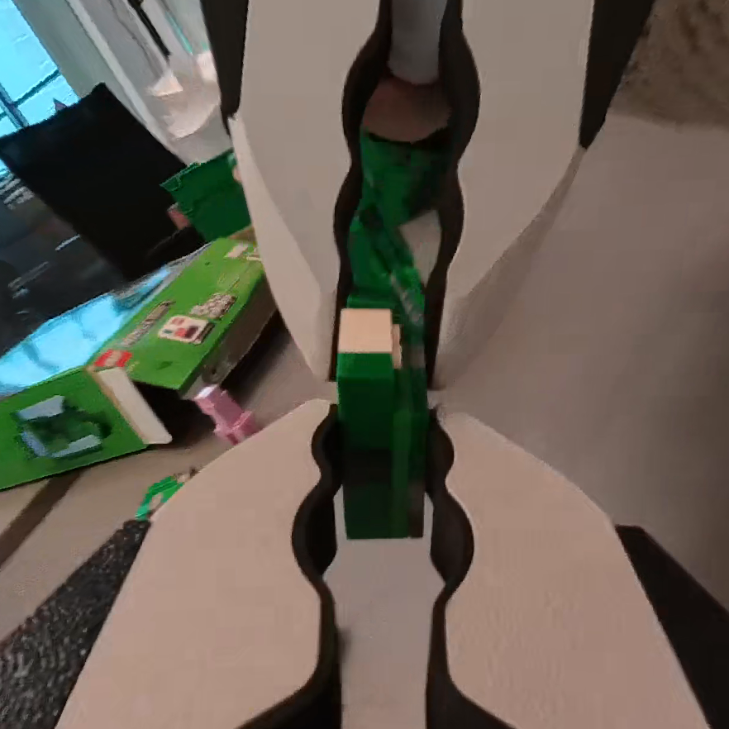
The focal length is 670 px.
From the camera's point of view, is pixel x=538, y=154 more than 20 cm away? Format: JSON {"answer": false}
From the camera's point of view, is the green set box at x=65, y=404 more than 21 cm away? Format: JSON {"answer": true}
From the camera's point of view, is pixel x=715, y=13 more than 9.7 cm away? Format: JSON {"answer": true}
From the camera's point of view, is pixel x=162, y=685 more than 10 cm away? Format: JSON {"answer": false}
